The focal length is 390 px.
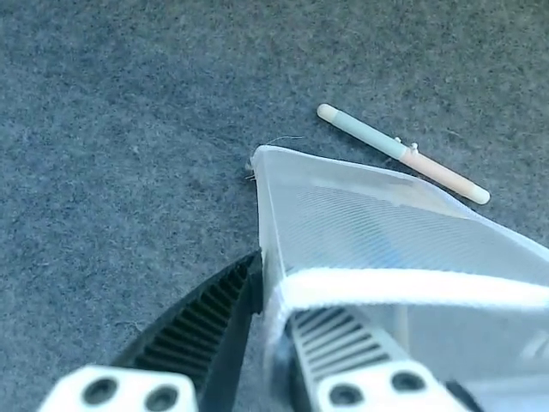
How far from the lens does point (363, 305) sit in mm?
100

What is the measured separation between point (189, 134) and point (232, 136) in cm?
3.4

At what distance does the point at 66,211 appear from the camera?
11.66 inches

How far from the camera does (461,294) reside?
0.100 meters

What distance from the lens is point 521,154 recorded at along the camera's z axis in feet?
0.977

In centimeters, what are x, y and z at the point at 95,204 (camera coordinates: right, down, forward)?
(-13.6, -0.2, 29.6)

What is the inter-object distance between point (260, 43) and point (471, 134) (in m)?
0.180

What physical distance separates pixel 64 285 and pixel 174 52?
0.198m

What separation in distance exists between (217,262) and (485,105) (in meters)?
0.240

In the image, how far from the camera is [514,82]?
0.305m

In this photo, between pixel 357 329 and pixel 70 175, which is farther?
pixel 70 175

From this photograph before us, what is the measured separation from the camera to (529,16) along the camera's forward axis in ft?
1.021

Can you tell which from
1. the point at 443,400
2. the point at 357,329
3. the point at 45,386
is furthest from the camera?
the point at 45,386

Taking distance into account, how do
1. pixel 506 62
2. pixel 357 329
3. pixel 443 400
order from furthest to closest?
pixel 506 62 > pixel 357 329 > pixel 443 400

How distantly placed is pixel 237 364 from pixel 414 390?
0.049m

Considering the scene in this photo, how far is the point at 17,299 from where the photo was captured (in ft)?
0.946

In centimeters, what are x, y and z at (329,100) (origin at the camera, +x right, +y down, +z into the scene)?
(4.4, -8.3, 30.5)

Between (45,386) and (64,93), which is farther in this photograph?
(64,93)

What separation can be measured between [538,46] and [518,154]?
0.299 ft

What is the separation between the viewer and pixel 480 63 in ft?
1.007

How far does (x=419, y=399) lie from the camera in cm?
6.9

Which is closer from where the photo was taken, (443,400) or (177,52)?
(443,400)

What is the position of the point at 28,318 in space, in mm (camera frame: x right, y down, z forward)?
(-181, 82, 287)
